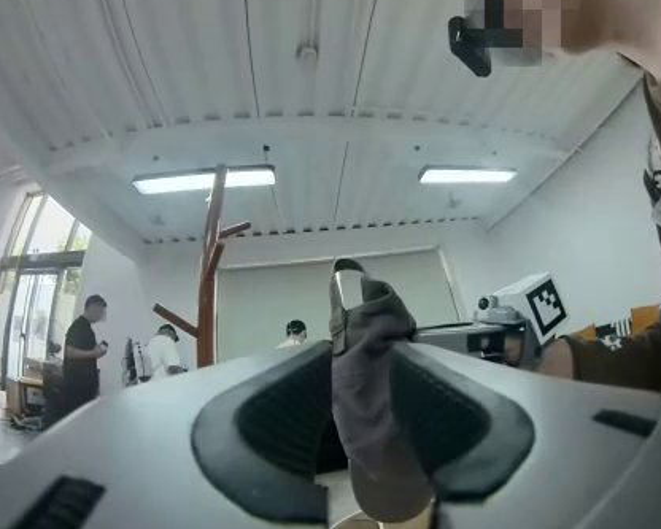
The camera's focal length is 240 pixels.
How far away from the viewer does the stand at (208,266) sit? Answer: 1.5 ft.
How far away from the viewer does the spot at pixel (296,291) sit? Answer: 11.4 ft.
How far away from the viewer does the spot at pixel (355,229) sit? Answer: 12.0 ft.
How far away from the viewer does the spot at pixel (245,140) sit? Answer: 5.8 ft.
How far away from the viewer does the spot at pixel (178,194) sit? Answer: 7.7 ft.
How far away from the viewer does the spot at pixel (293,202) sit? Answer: 9.0 ft.
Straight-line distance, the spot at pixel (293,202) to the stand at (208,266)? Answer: 7.9 ft.
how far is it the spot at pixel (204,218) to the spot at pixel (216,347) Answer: 5.6 ft.
